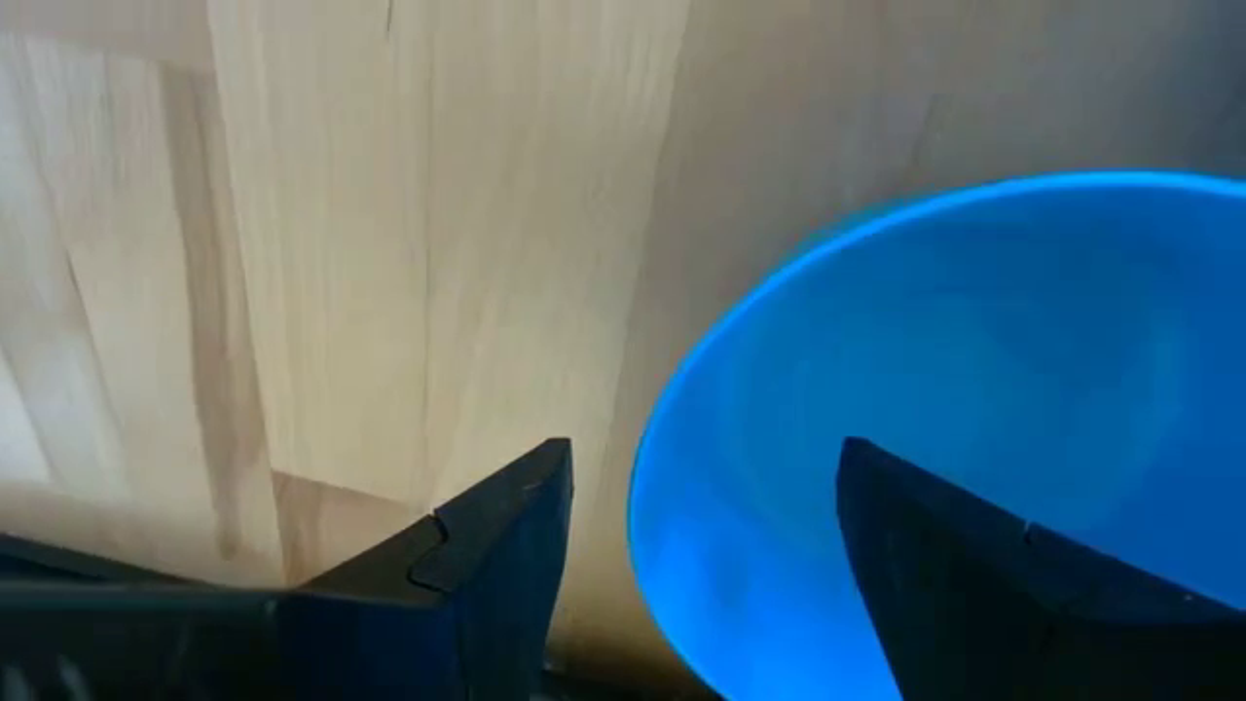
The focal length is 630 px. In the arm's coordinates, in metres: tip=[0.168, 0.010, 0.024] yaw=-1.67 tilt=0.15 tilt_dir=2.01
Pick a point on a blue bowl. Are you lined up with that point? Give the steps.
Blue bowl: at (1001, 332)
Where the gripper would land: (696, 367)
Offset right in the picture ≈ 0.063 m
Offset up in the picture ≈ 0.013 m
Picture right, in the arm's axes = (cos(yaw), sin(yaw)) = (cos(-1.67), sin(-1.67)) = (-0.099, -0.995)
Picture up, in the arm's axes = (-sin(yaw), cos(yaw)) = (0.995, -0.099)
Move = offset right · picture right + offset up · picture up = 0.063 · (-0.099, -0.995) + 0.013 · (0.995, -0.099) = (0.007, -0.064) m
Target = tip + move = (0.168, 0.010) + (0.007, -0.064) = (0.175, -0.054) m
Distance to move = √(0.007² + (-0.064)²) = 0.064 m
Lined up (within 0.02 m)? 0.064 ≥ 0.02, so no
